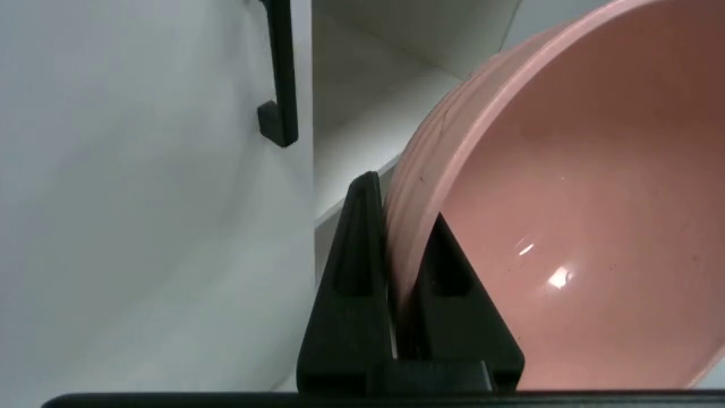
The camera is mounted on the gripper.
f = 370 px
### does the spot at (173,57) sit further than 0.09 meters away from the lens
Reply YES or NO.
YES

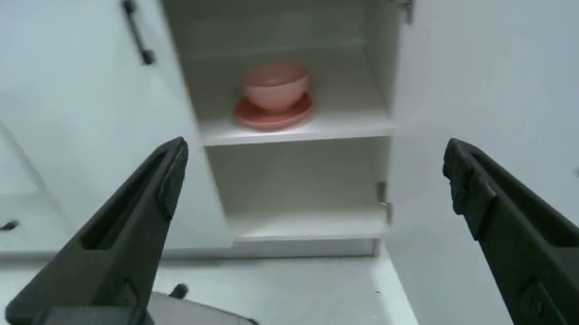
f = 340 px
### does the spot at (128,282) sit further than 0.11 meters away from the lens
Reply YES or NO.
NO

